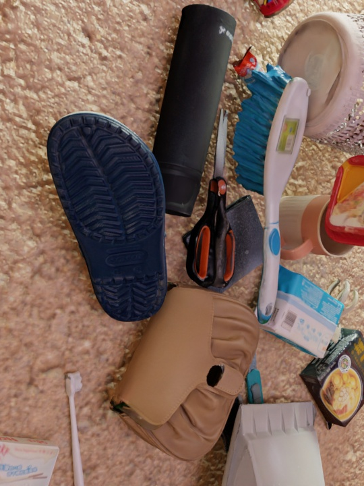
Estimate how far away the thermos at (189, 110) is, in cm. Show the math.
Opposite edges: (213, 6), (167, 213)
Actual span parallel to the image plane ~ 25.7 cm
Apparent span = sqrt((213 - 167)**2 + (213 - 6)**2) = 212 px
Focal length ~ 620 px
Depth = focal length * actual span / apparent span = 620 * 25.7 / 212 = 75.2 cm
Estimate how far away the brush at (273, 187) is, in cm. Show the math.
Opposite edges: (299, 77), (258, 320)
Actual span parallel to the image plane ~ 31.2 cm
Apparent span = sqrt((299 - 258)**2 + (320 - 77)**2) = 246 px
Depth = focal length * actual span / apparent span = 620 * 31.2 / 246 = 78.6 cm
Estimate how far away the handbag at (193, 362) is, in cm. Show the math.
Opposite edges: (225, 294), (154, 447)
Actual span parallel to the image plane ~ 20.4 cm
Apparent span = sqrt((225 - 154)**2 + (447 - 294)**2) = 169 px
Depth = focal length * actual span / apparent span = 620 * 20.4 / 169 = 74.8 cm
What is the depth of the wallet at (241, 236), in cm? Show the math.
Opposite edges: (187, 260), (257, 212)
Actual span parallel to the image plane ~ 11.3 cm
Apparent span = sqrt((257 - 187)**2 + (260 - 212)**2) = 85 px
Depth = focal length * actual span / apparent span = 620 * 11.3 / 85 = 82.4 cm
